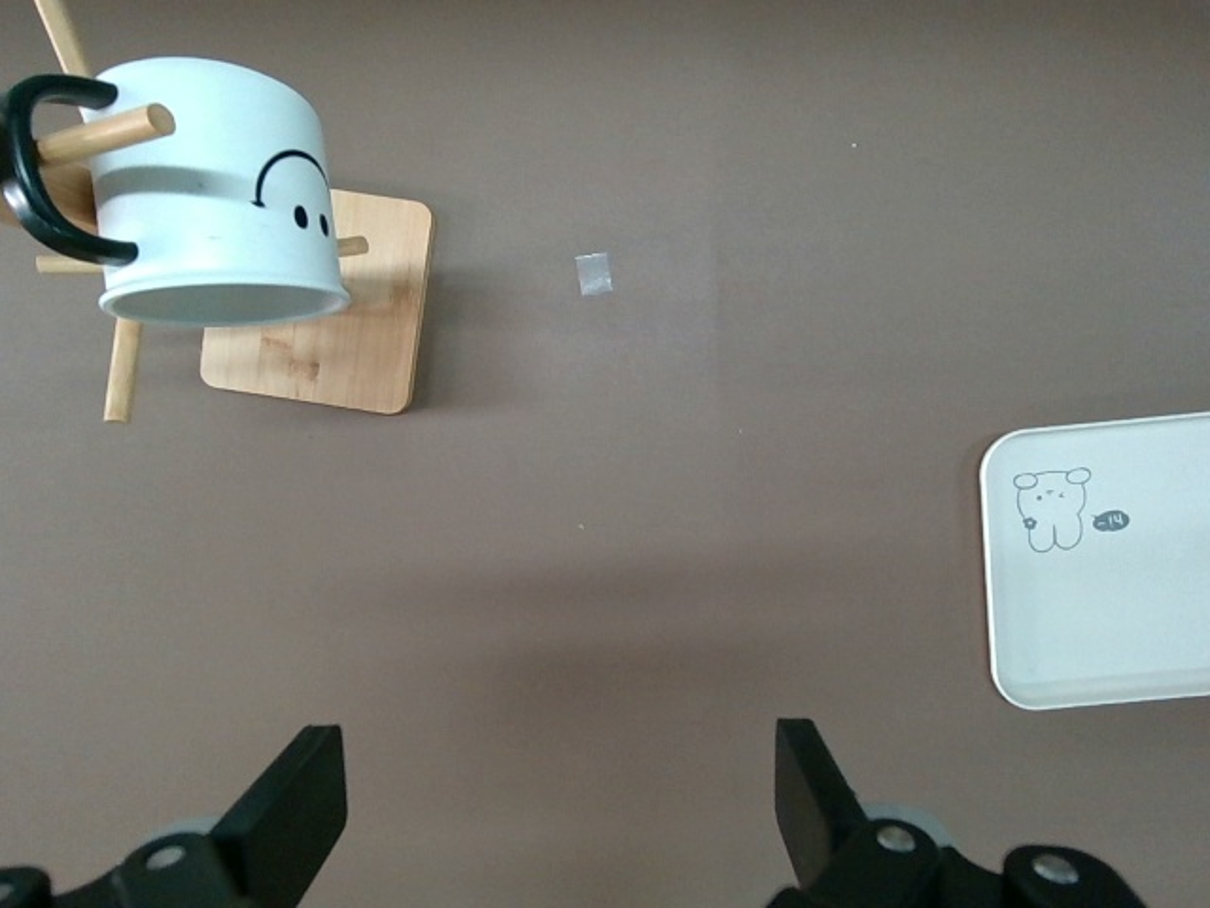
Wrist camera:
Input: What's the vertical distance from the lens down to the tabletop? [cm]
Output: 56.0
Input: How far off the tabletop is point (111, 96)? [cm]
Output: 29.0
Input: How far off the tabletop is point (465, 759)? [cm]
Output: 0.0
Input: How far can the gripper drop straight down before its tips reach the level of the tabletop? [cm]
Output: 40.0
